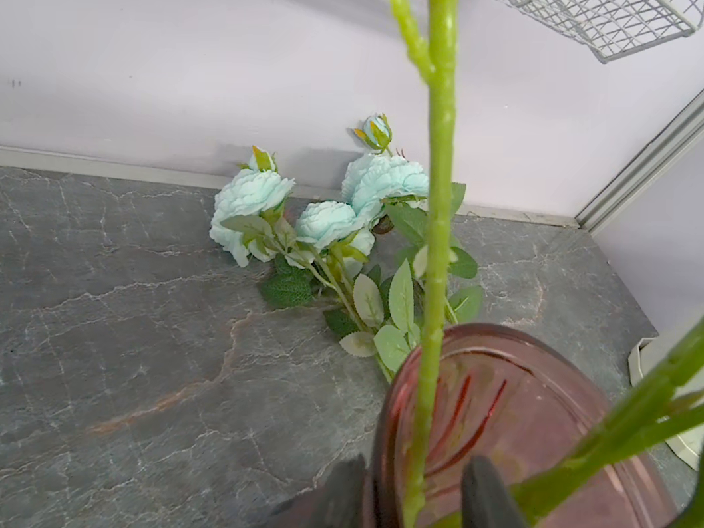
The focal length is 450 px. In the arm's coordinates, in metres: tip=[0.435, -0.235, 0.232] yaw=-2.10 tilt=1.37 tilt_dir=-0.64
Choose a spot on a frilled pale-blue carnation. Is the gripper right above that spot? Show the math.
Frilled pale-blue carnation: pixel (252, 193)
Going straight down, the gripper lands at: (401, 484)
Error right in the picture: about -0.051 m
Error up in the picture: about 0.236 m
Picture right, in the arm's axes = (cos(yaw), sin(yaw)) = (cos(-2.10), sin(-2.10)) = (-0.505, -0.863)
Picture up, in the arm's axes = (-sin(yaw), cos(yaw)) = (0.863, -0.505)
Move = error right * picture right + error up * picture up = -0.051 * (-0.505, -0.863) + 0.236 * (0.863, -0.505) = (0.229, -0.075) m
New position = tip + move = (0.435, -0.235) + (0.229, -0.075) = (0.664, -0.310) m
Length of the move = sqrt(0.229^2 + (-0.075)^2) = 0.241 m
Lined up (within 0.02 m)? 0.241 >= 0.02, so no
